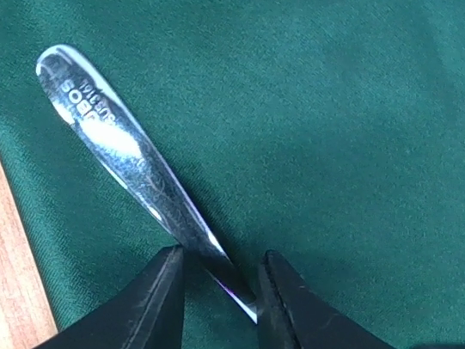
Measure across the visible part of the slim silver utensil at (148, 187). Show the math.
Real span ≈ 1.2 cm
Edges: (135, 199), (171, 168)
Span in pixels = √((171 − 135)² + (199 − 168)²) = 48 px
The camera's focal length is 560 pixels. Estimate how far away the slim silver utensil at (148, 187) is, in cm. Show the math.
Depth = focal length × real span ÷ span in pixels = 560 × 1.2 ÷ 48 = 14.0 cm
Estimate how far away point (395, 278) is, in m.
0.16
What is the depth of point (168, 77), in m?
0.14
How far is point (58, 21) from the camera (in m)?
0.14
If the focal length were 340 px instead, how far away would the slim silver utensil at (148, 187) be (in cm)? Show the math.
Depth = focal length × real span ÷ span in pixels = 340 × 1.2 ÷ 48 = 8.5 cm
